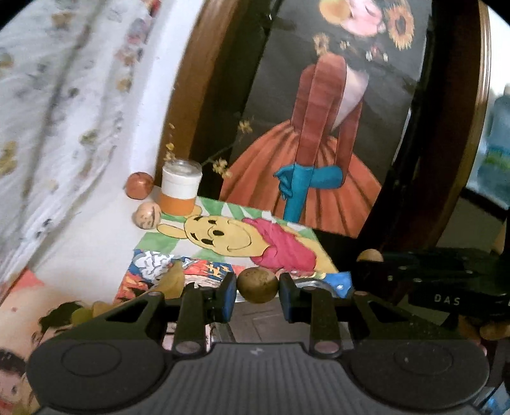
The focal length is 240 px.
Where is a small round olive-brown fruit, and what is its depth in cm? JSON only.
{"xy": [257, 284], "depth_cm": 14.7}
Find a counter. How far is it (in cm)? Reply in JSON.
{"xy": [96, 242], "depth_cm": 31.8}
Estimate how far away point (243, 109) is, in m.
0.70
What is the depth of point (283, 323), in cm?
30.1
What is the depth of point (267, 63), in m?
0.64
